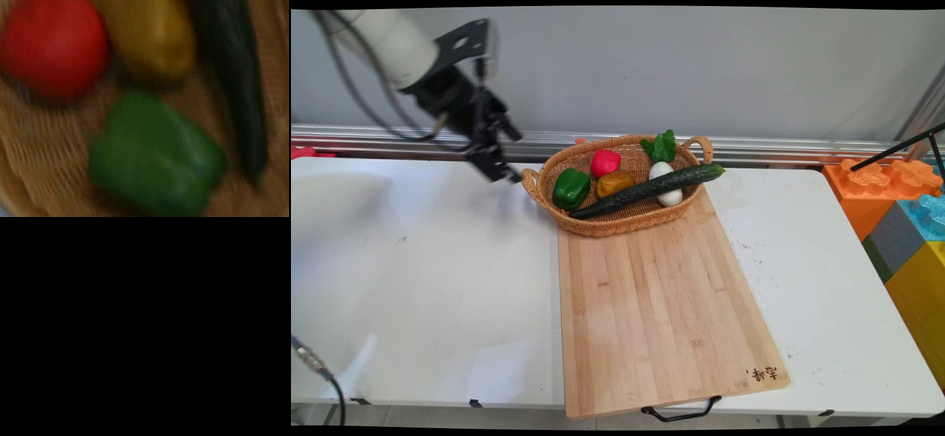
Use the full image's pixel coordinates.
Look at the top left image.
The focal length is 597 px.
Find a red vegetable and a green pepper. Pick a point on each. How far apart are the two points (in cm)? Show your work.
Red vegetable: at (53, 41), depth ≈ 39.5 cm
Green pepper: at (155, 163), depth ≈ 37.4 cm
Offset across the image ≈ 10.5 cm
Depth offset = 39.5 − 37.4 = 2.1 cm
Total distance = √(offset across the image² + depth offset²) = √(10.5² + 2.1²) = 10.7 cm
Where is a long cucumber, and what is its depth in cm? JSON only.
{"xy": [230, 43], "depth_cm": 38.5}
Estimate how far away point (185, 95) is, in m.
0.425
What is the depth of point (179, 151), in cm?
37.4
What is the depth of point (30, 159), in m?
0.418
